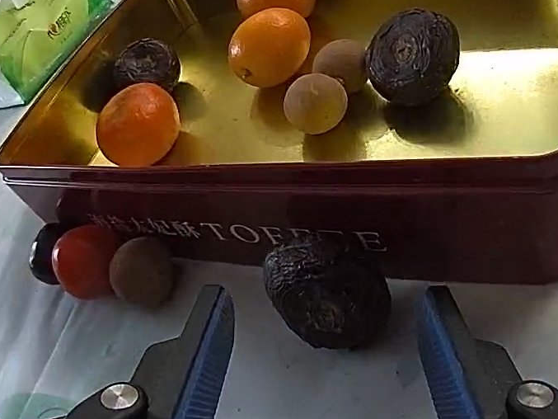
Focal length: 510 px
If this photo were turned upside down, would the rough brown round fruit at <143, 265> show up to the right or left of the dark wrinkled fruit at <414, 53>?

right

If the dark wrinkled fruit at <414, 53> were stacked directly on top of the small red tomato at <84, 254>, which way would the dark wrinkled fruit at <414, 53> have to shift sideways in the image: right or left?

left

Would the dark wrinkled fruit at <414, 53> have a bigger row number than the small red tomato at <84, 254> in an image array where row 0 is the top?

no

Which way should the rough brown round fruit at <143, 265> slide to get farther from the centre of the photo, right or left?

left

